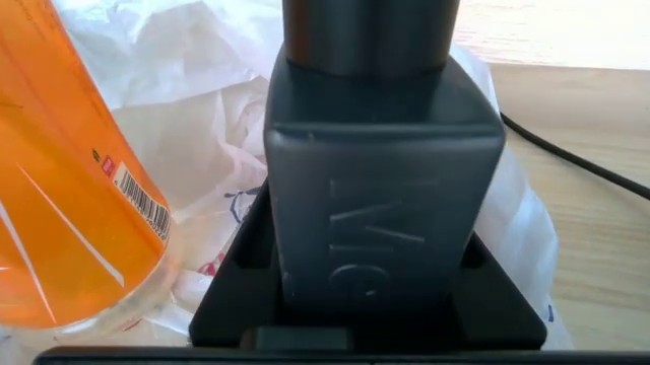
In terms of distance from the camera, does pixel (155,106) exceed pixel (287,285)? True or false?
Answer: True
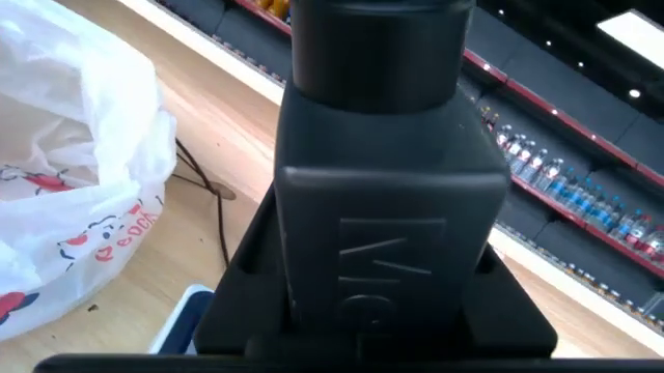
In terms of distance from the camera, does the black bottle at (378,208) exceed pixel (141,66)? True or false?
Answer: False
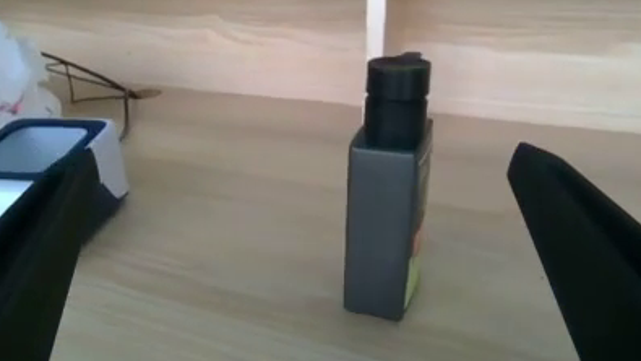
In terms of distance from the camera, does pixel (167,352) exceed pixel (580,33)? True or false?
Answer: False
